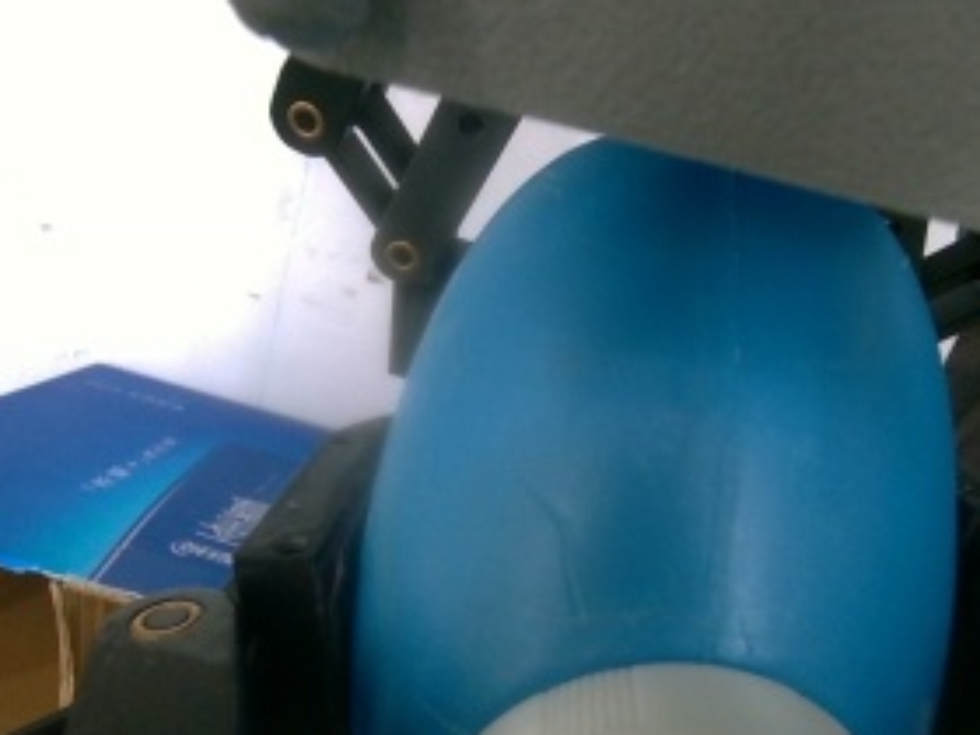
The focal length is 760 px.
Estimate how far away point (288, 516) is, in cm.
8.1
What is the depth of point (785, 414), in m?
0.069
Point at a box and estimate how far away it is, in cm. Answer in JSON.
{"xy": [68, 498], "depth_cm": 25.4}
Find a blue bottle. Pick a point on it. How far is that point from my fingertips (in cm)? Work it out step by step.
Where the fingertips would meet: at (604, 471), depth ≈ 11.4 cm
Blue bottle: at (666, 491), depth ≈ 6.7 cm
Ahead = object depth - fingertip depth = 6.7 - 11.4 = -4.7 cm
Right of the fingertips ≈ 0.2 cm
Down from the fingertips ≈ -0.1 cm
Straight-line distance = sqrt(ahead^2 + right^2 + down^2) = sqrt((-4.7)^2 + 0.2^2 + (-0.1)^2) = 4.7 cm
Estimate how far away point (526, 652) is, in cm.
6.5
